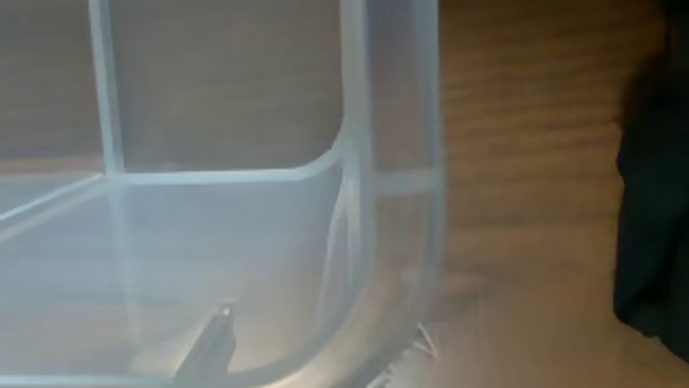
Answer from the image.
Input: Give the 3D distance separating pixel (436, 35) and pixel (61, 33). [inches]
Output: Estimated: 4.4 in.
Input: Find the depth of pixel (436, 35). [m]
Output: 0.203 m or so.
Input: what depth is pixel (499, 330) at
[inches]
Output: 8.6 in.
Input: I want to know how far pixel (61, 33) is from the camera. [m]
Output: Depth: 0.215 m.
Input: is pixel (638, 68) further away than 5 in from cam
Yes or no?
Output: yes
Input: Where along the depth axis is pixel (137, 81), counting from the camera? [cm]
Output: Maybe 21.5 cm.
